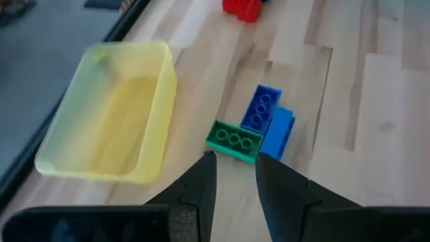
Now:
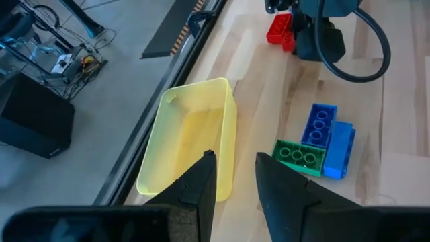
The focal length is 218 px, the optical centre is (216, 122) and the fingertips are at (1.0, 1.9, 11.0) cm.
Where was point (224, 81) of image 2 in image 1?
[163, 44]
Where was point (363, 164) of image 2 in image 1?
[297, 154]
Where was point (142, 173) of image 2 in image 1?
[47, 146]
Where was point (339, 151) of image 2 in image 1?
[276, 139]
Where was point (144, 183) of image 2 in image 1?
[49, 160]
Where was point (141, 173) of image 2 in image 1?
[45, 146]
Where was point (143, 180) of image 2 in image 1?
[47, 155]
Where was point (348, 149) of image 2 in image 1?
[285, 137]
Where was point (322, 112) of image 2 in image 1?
[265, 96]
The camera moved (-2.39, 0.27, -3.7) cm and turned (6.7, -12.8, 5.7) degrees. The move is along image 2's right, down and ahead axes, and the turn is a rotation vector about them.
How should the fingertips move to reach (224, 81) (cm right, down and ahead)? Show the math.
Same point in image 1: (163, 44)
Lens distortion: small
Corrected for the turn = (163, 44) rotated by (-6.7, 12.8, -5.7) degrees = (208, 77)
Parallax in x = 208 - 224 = -16 px
Pixels from centre = 208 - 216 = -8 px
Depth = (focal length * move right - pixels from centre * move ahead) / parallax = (218 * (-2.39) - (-8) * (-3.7)) / (-16) = (-521.02 - 29.6) / (-16) = -550.62 / (-16) = 34.4 cm
Right of the camera ~ 1.1 cm
Down from the camera ~ -6.6 cm
From the fingertips = (right, down, depth) - fingertips = (1.1, -6.6, 34.4) - (1.0, 1.9, 11.0) = (0.1, -8.5, 23.4) cm
Would closing now pinch that exact spot? no
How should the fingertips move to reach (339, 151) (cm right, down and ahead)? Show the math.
Same point in image 1: (276, 139)
Lens distortion: small
Corrected for the turn = (276, 139) rotated by (-6.7, 12.8, -5.7) degrees = (337, 159)
Parallax in y = 159 - 151 = 8 px, too small to triangulate
Estimated depth ~ 25.2 cm
Right of the camera = (x - centre x) * depth / focal length = (339 - 216) * 25.2 / 218 = 14.2 cm
Down from the camera = (y - centre y) * depth / focal length = (151 - 122) * 25.2 / 218 = 3.4 cm
From the fingertips = (right, down, depth) - fingertips = (14.2, 3.4, 25.2) - (1.0, 1.9, 11.0) = (13.2, 1.5, 14.2) cm
Would closing now pinch that exact spot? no
